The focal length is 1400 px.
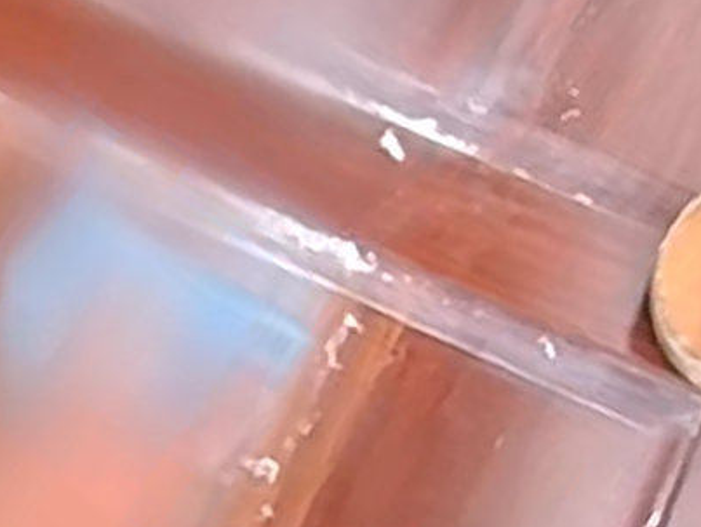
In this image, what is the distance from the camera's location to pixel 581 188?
1.980 feet

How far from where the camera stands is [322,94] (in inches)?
24.60

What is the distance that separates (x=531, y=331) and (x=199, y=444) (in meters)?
0.143

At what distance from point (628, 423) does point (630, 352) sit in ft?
0.105

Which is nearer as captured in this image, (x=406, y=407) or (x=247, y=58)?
(x=406, y=407)

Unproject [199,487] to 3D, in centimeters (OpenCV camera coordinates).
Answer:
(-5.8, 8.6, 53.9)

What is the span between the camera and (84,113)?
0.627m

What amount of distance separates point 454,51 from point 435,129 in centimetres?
4.2

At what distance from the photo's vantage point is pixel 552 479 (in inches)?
21.52

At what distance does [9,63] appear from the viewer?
64.1cm

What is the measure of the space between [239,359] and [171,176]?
0.307ft

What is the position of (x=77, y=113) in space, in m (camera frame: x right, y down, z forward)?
(-0.121, -0.066, 0.626)

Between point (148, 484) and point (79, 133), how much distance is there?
6.65 inches

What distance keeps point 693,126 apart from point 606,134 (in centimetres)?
3.8

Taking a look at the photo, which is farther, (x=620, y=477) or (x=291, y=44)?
(x=291, y=44)

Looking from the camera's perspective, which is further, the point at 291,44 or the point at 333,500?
the point at 291,44

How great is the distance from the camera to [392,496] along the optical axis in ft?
1.777

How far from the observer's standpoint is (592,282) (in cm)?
58.6

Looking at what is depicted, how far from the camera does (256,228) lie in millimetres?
595

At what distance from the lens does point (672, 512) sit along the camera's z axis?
54.2 centimetres

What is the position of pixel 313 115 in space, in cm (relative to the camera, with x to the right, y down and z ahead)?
(-1.6, -6.5, 62.1)
